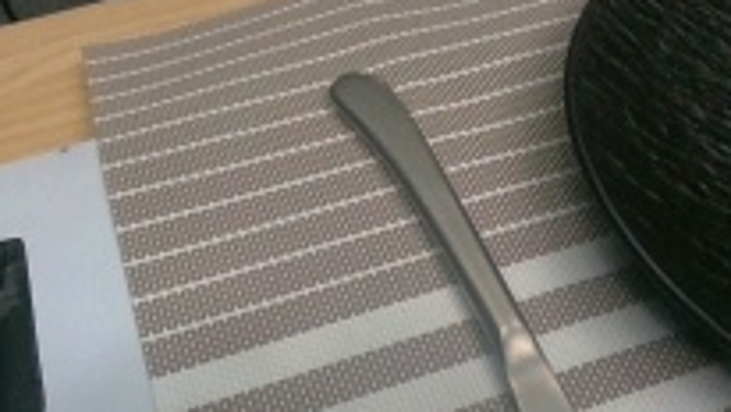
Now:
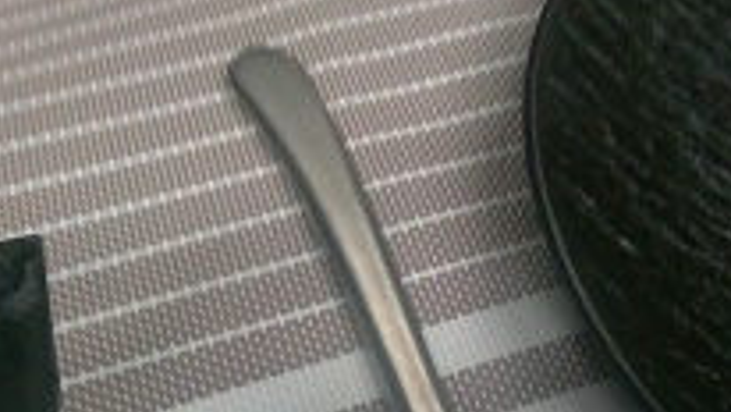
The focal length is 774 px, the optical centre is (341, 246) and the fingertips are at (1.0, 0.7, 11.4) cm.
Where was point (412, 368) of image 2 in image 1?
[494, 296]
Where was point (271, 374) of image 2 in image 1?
[383, 305]
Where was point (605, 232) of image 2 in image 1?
[634, 185]
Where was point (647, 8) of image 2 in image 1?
[654, 31]
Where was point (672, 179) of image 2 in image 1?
[682, 151]
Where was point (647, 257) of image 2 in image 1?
[668, 203]
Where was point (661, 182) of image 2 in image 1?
[675, 153]
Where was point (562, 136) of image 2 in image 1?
[595, 118]
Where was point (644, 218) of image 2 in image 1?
[663, 178]
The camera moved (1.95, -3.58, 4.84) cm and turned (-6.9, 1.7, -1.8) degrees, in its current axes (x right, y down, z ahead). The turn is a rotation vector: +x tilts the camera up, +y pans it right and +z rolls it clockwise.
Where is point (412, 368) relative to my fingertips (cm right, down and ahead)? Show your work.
Match in image 1: (494, 296)
Lens distortion: small
Without the rotation = (494, 296) rotated by (6.9, -1.7, 1.8) degrees = (470, 207)
Disparity in y = 207 - 368 = -161 px
Pixels from centre = 207 - 246 = -39 px
Depth = (focal length * move down - pixels from centre * move ahead) / disparity = (774 * (-3.58) - (-39) * 4.84) / (-161) = (-2770.92 - (-188.76)) / (-161) = -2582.16 / (-161) = 16.0 cm
Right of the camera = (x - centre x) * depth / focal length = (412 - 341) * 16.0 / 774 = 1.5 cm
Down from the camera = (y - centre y) * depth / focal length = (368 - 246) * 16.0 / 774 = 2.5 cm
From the fingertips = (right, down, depth) - fingertips = (1.5, 2.5, 16.0) - (1.0, 0.7, 11.4) = (0.5, 1.8, 4.6) cm
Between the fingers? no
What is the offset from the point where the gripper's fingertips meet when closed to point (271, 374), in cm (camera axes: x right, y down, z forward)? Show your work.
Match in image 1: (383, 305)
Lens distortion: small
Without the rotation = (383, 305) rotated by (6.9, -1.7, 1.8) degrees = (360, 213)
Disparity in y = 213 - 374 = -161 px
Pixels from centre = 213 - 246 = -33 px
Depth = (focal length * move down - pixels from centre * move ahead) / disparity = (774 * (-3.58) - (-33) * 4.84) / (-161) = (-2770.92 - (-159.72)) / (-161) = -2611.2 / (-161) = 16.2 cm
Right of the camera = (x - centre x) * depth / focal length = (271 - 341) * 16.2 / 774 = -1.5 cm
Down from the camera = (y - centre y) * depth / focal length = (374 - 246) * 16.2 / 774 = 2.7 cm
From the fingertips = (right, down, depth) - fingertips = (-1.5, 2.7, 16.2) - (1.0, 0.7, 11.4) = (-2.5, 2.0, 4.8) cm
Between the fingers? no
